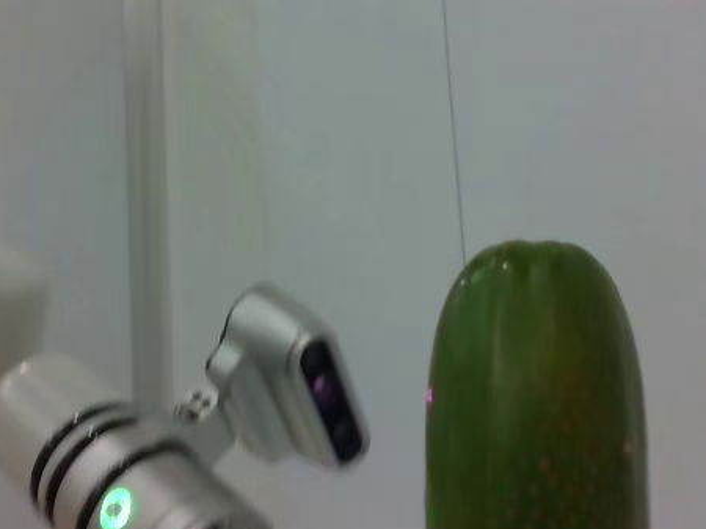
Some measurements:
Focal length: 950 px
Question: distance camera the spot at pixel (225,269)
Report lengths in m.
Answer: 1.133 m

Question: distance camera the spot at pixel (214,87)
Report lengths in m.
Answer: 1.119 m

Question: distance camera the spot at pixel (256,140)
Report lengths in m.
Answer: 1.020 m

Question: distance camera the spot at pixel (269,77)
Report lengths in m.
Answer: 0.987 m

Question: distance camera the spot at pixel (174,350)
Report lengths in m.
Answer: 1.319 m

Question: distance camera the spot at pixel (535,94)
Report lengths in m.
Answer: 0.628 m

